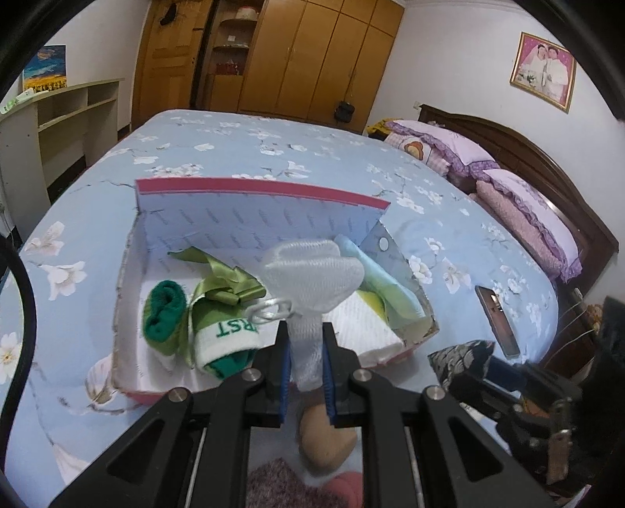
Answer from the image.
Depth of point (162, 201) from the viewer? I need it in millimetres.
190 mm
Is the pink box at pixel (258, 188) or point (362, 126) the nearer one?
the pink box at pixel (258, 188)
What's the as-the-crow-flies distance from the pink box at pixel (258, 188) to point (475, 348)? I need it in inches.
8.7 in
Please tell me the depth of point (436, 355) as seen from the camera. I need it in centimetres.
14.7 cm
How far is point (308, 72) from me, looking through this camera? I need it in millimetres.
2046 mm
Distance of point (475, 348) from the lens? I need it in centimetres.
11.6 cm
